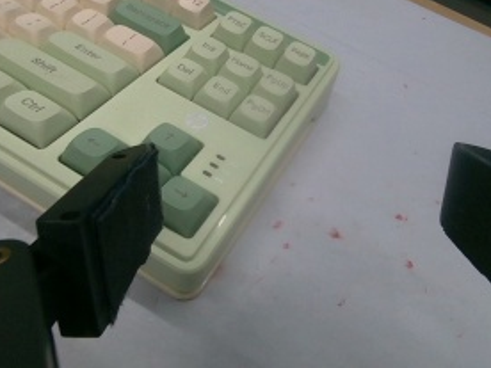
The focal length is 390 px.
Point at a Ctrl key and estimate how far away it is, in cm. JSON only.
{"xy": [32, 116], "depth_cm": 14.1}
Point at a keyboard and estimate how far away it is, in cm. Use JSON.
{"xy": [73, 57], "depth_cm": 16.6}
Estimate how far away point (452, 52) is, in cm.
34.5
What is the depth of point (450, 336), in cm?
16.0
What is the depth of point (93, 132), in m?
0.145
